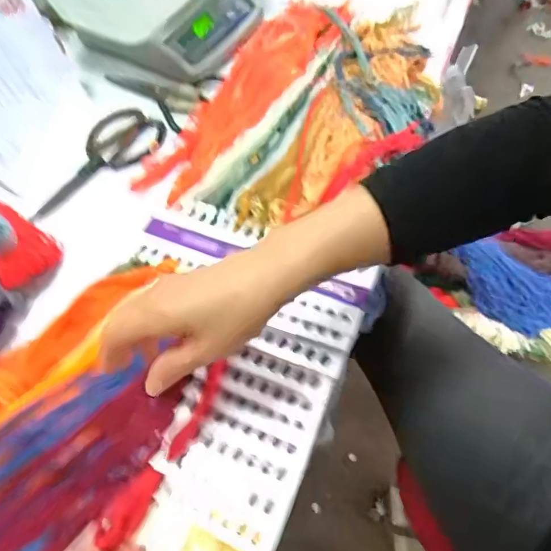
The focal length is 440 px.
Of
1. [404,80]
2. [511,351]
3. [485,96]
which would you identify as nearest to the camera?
[404,80]

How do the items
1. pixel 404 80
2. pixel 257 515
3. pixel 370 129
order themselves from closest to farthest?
1. pixel 257 515
2. pixel 370 129
3. pixel 404 80

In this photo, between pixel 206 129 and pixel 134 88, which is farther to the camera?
pixel 134 88

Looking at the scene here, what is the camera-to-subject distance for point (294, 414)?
38.0 centimetres

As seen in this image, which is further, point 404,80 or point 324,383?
point 404,80

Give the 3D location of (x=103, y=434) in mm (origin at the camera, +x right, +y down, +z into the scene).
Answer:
(-152, 140, 386)

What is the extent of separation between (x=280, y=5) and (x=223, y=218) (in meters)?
0.582

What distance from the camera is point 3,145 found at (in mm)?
547

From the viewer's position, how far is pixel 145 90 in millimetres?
641

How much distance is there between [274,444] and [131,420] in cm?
13.0

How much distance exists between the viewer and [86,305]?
426 mm

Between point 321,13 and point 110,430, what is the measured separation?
64.7cm

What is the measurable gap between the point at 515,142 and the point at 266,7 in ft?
2.349

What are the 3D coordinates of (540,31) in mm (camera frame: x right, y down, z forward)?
(1082, -999, 1852)

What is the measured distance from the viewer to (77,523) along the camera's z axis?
0.363 meters

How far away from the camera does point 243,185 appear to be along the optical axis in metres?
0.480

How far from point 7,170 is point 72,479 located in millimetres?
386

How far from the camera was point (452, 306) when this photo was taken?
1009mm

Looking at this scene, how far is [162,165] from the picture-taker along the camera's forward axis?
0.554 metres

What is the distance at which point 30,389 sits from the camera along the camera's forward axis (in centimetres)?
39.0

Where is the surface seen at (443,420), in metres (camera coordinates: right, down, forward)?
(0.216, 0.187, 0.572)

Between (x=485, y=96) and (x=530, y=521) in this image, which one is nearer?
(x=530, y=521)

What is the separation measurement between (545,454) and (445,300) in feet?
1.871
